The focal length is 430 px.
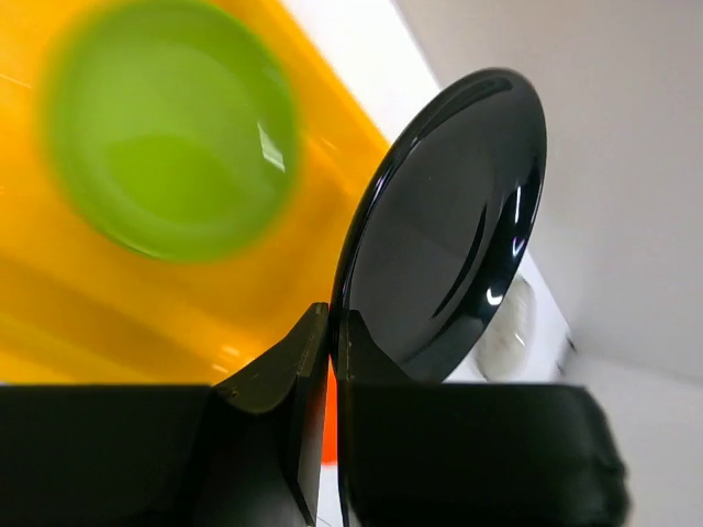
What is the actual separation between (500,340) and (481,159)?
1.608ft

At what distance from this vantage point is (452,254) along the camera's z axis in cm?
19.8

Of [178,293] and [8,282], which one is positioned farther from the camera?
[178,293]

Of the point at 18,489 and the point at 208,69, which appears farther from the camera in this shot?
the point at 208,69

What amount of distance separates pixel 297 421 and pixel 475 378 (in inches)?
21.95

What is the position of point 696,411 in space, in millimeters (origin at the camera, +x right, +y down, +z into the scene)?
(580, 241, 717)

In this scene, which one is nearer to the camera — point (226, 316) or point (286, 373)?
point (286, 373)

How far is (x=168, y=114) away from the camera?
24.7 centimetres

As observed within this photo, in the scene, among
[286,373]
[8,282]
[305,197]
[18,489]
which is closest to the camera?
[18,489]

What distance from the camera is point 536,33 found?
35.9 cm

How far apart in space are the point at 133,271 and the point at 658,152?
0.45 meters

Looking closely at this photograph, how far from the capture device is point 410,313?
0.19m

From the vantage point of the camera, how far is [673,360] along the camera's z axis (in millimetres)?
717

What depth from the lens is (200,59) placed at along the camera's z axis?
0.819 ft

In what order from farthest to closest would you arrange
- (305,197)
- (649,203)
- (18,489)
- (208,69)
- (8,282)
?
(649,203) → (305,197) → (208,69) → (8,282) → (18,489)

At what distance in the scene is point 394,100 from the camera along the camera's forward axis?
413mm

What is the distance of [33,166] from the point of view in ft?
0.75

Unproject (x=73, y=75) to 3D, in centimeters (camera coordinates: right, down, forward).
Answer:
(-14.0, -9.7, 21.5)

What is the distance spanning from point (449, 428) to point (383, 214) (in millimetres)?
117

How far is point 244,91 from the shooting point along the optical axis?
0.27m

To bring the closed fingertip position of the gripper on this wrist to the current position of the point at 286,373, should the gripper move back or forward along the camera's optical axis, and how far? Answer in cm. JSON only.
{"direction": "back", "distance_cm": 6.2}

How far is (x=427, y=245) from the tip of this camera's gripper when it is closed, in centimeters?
5.4

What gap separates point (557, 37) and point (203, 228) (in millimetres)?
321

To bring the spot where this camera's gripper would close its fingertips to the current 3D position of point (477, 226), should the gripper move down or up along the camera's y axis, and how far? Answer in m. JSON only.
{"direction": "up", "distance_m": 0.036}

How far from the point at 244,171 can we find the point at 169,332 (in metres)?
0.12

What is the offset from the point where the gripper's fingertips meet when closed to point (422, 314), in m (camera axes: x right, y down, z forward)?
(0.039, 0.005, 0.050)

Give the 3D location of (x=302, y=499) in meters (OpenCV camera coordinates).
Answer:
(-0.009, 0.042, 0.077)
